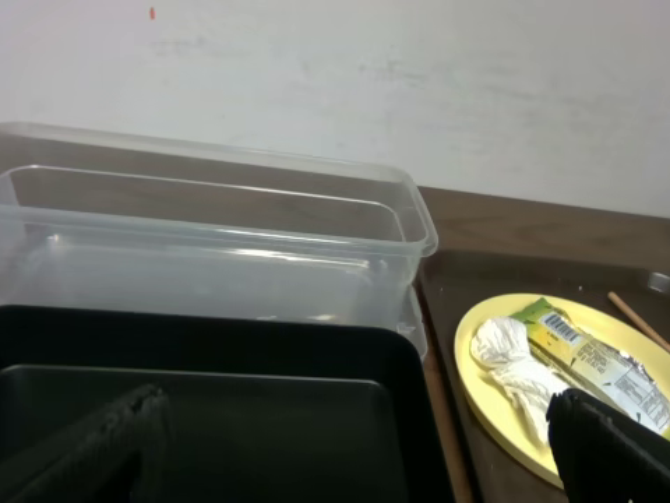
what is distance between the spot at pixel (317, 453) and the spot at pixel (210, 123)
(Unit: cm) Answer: 43.9 centimeters
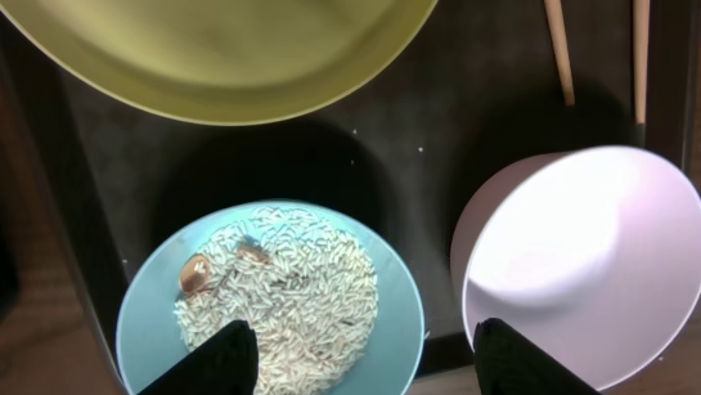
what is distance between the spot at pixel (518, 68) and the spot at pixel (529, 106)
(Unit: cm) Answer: 1.9 centimeters
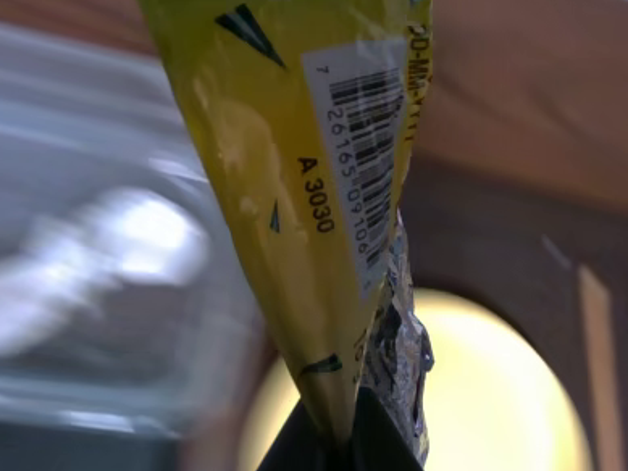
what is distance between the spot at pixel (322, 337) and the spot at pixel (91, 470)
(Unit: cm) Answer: 23.0 centimeters
